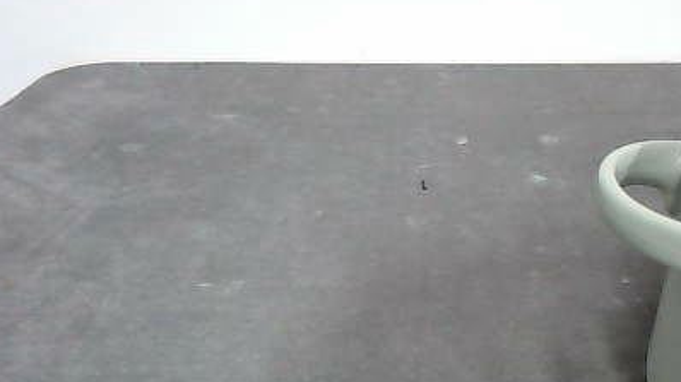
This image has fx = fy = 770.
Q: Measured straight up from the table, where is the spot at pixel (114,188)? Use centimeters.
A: about 0.0 centimetres
